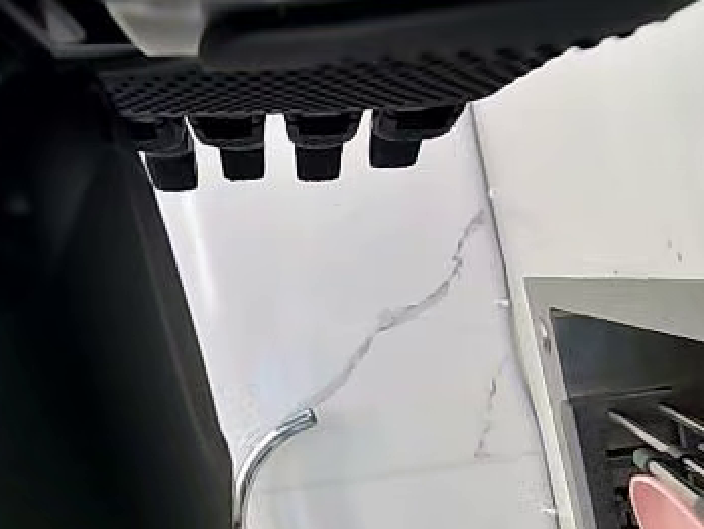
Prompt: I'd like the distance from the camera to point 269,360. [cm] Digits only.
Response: 61.1

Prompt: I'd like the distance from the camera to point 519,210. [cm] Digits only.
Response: 50.8

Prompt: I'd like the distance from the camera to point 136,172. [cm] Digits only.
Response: 6.5

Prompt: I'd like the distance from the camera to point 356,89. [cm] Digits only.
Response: 8.5

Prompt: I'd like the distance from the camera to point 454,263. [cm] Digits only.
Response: 60.3

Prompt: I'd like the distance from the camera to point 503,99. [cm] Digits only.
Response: 50.7

